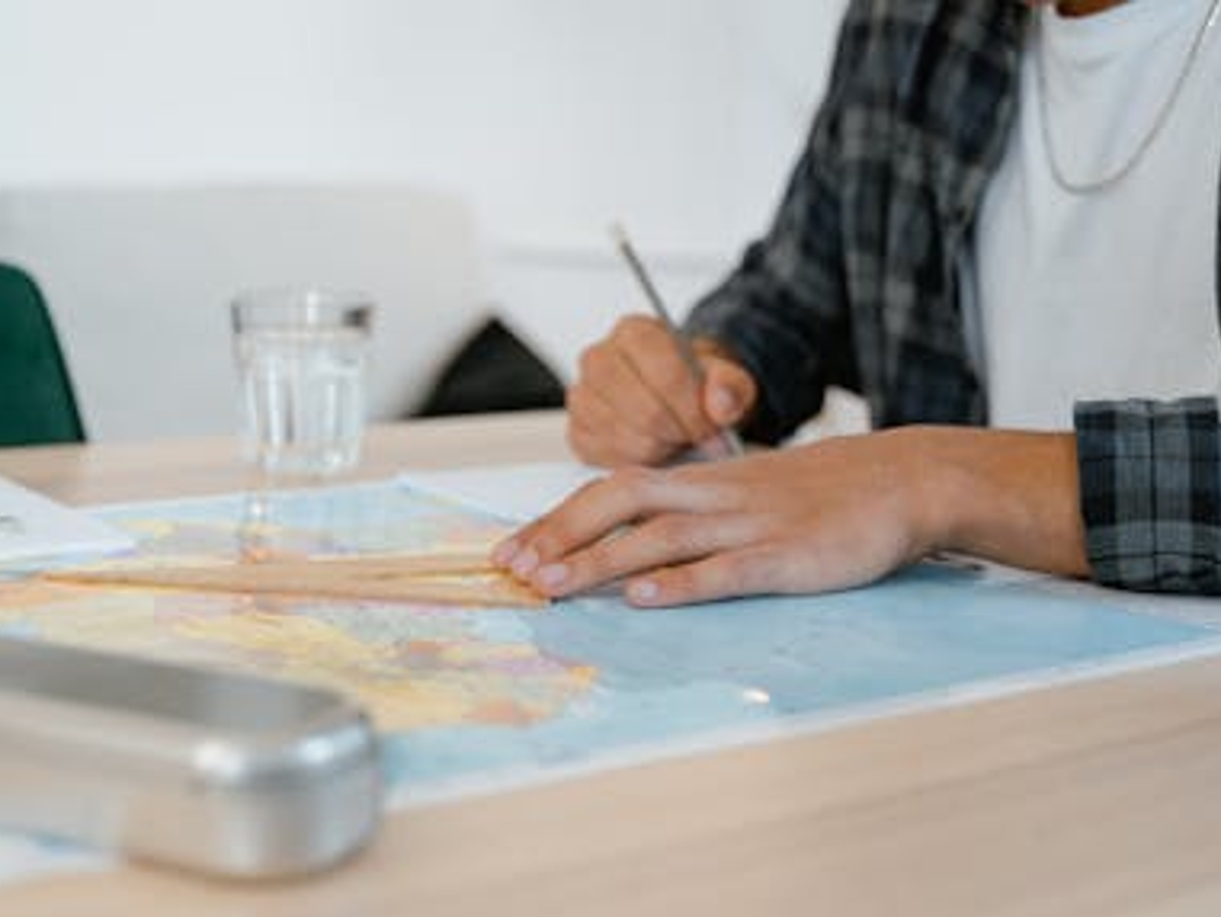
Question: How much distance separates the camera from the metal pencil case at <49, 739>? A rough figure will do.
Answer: 0.76 meters

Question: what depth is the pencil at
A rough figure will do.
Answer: 1.35 meters

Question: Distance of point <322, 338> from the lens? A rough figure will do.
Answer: 1.35 meters

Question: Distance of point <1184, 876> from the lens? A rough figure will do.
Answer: 0.79 meters

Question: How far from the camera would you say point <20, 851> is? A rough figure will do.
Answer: 0.78 meters

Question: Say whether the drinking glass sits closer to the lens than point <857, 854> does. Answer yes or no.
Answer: no

